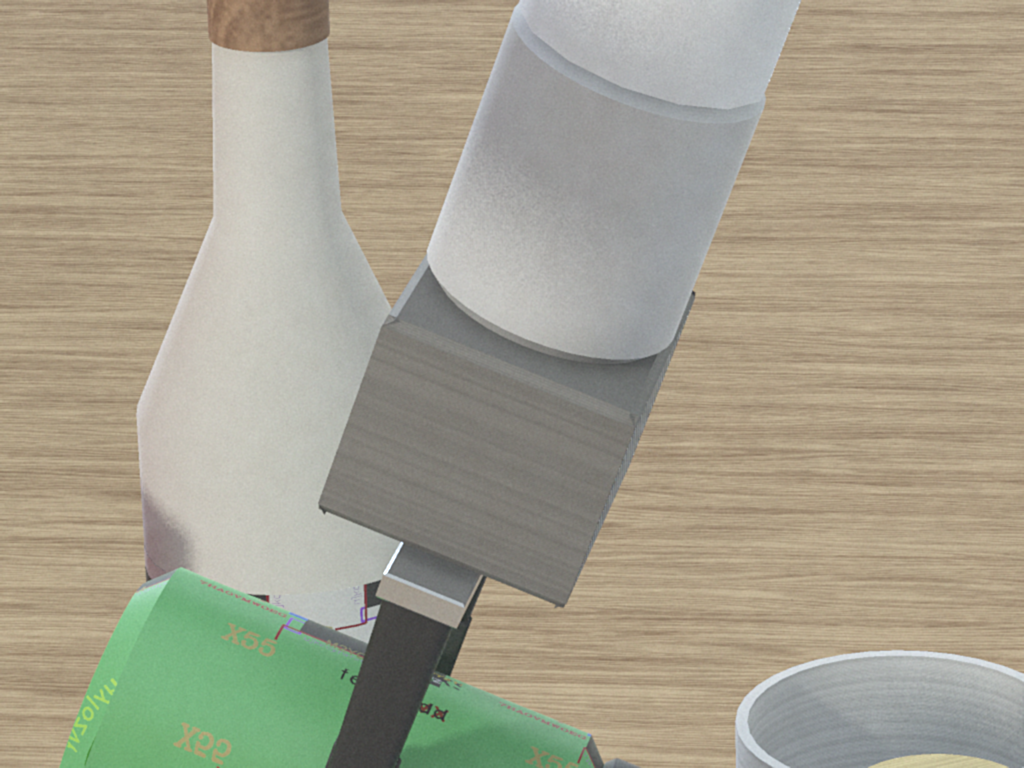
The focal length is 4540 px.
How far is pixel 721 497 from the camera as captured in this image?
389.9cm

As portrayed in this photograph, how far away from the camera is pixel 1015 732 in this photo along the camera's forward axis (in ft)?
3.922

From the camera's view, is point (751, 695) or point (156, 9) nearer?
point (751, 695)

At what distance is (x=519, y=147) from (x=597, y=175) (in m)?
0.017

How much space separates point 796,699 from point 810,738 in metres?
0.014

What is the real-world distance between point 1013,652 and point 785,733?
2416mm

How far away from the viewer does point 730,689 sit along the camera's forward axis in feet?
11.613

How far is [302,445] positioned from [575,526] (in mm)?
214

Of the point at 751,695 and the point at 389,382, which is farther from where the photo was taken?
the point at 751,695

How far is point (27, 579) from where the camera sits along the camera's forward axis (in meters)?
3.772

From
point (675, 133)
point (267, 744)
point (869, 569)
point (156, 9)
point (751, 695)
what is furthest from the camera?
point (156, 9)

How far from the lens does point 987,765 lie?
3.505 ft

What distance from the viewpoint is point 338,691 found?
96.8cm

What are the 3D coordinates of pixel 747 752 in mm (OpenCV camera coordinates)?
(60, 94, 1155)

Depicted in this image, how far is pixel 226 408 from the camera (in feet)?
3.677

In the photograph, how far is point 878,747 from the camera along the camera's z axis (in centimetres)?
121.4

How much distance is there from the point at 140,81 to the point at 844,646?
1.682 m

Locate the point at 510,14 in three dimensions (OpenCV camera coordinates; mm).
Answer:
(-2, -427, 5255)

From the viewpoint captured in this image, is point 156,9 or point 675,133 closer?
point 675,133

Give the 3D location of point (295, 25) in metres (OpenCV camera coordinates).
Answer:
(-0.053, -0.087, 1.103)

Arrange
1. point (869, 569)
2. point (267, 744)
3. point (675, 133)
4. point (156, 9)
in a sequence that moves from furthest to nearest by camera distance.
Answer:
point (156, 9) > point (869, 569) > point (267, 744) > point (675, 133)

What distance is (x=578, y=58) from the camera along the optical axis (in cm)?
88.9
